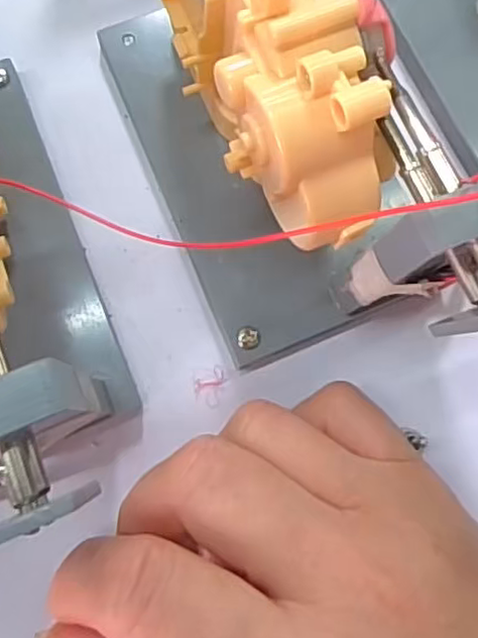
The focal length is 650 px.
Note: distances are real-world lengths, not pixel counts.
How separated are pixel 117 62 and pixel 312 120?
0.330 feet

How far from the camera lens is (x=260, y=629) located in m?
0.14

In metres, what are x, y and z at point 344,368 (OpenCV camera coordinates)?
(0.031, 0.014, 0.202)

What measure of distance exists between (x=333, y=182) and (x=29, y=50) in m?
0.13

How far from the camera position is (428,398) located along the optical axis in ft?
0.66

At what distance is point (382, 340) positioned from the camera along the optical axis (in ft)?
0.67

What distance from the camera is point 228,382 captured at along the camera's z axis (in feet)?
0.65

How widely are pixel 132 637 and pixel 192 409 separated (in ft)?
0.22

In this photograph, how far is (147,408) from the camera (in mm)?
194

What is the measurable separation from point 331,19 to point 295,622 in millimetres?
124

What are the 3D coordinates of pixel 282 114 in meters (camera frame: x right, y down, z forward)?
(0.009, -0.043, 0.130)

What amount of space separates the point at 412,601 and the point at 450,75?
0.508 feet

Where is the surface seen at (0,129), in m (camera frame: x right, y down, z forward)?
(-0.077, -0.061, 0.197)

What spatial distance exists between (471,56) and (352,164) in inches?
4.10

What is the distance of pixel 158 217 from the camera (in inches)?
7.96

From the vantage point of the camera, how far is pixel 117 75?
0.666 ft

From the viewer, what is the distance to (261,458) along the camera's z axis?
0.515 feet

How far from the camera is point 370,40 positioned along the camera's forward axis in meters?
0.14
